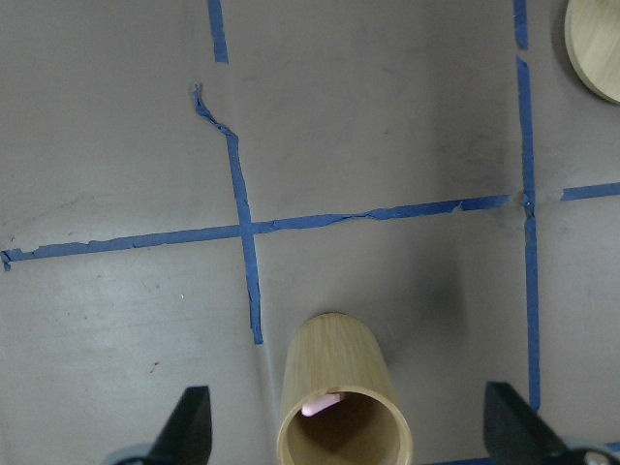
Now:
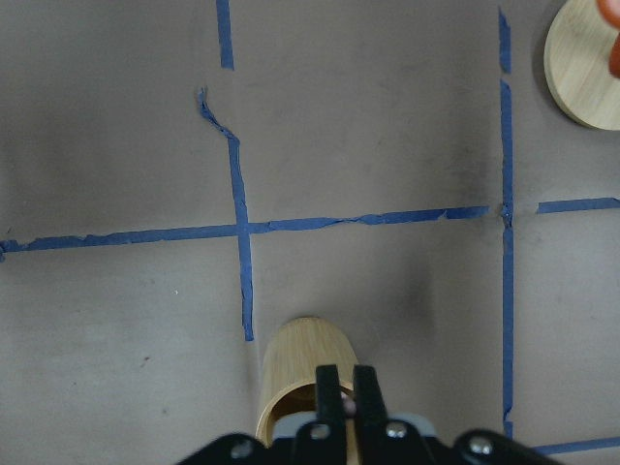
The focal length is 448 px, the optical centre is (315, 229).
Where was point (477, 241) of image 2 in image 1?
[496, 233]
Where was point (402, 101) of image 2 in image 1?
[409, 86]
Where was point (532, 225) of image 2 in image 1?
[556, 213]
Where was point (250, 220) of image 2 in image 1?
[253, 220]
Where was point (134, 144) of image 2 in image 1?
[130, 147]
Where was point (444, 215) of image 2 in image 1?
[459, 207]
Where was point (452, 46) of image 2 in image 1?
[462, 24]
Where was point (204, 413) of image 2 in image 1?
[217, 417]
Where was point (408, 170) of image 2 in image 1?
[418, 159]
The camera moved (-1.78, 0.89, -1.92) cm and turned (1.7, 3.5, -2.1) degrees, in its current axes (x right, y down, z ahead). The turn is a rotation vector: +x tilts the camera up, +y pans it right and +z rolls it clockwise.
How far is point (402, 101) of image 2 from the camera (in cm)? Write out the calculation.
Match in image 1: (409, 86)
Lens distortion: small
Without the rotation = (409, 86) rotated by (-1.7, -3.5, 2.1) degrees = (385, 105)
Shift in x = 385 - 402 = -17 px
Pixels from centre = 385 - 315 = 70 px
Depth = (focal length * move right - pixels from centre * move ahead) / shift = (448 * (-1.78) - 70 * (-1.92)) / (-17) = (-797.44 - (-134.4)) / (-17) = -663.04 / (-17) = 39.0 cm
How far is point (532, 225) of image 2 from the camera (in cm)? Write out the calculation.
Match in image 1: (556, 213)
Lens distortion: small
Without the rotation = (556, 213) rotated by (-1.7, -3.5, 2.1) degrees = (522, 235)
Shift in x = 522 - 532 = -10 px
Pixels from centre = 522 - 315 = 207 px
Depth = (focal length * move right - pixels from centre * move ahead) / shift = (448 * (-1.78) - 207 * (-1.92)) / (-10) = (-797.44 - (-397.44)) / (-10) = -400 / (-10) = 40.0 cm
